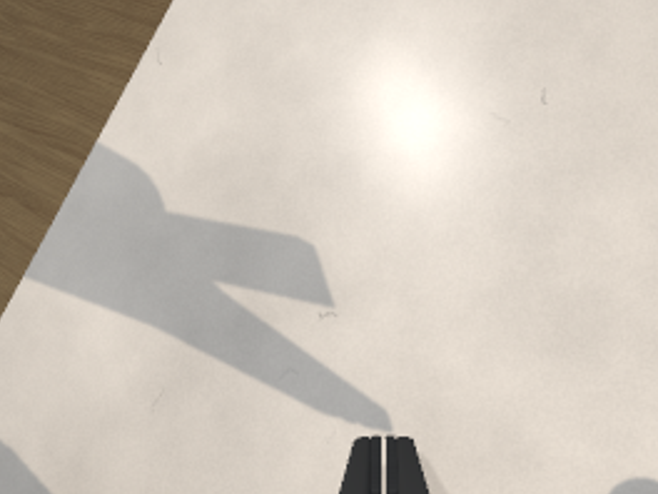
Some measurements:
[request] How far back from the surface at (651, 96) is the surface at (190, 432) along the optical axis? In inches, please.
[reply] 0.9 in
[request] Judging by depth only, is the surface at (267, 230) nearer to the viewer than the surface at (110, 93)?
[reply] yep
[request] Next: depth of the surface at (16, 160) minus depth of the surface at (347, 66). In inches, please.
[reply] 44.6 in
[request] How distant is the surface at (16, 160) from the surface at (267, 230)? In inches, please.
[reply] 50.5 in
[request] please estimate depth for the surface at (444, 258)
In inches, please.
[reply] 6.3 in
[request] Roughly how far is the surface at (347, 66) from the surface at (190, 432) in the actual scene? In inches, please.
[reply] 4.3 in
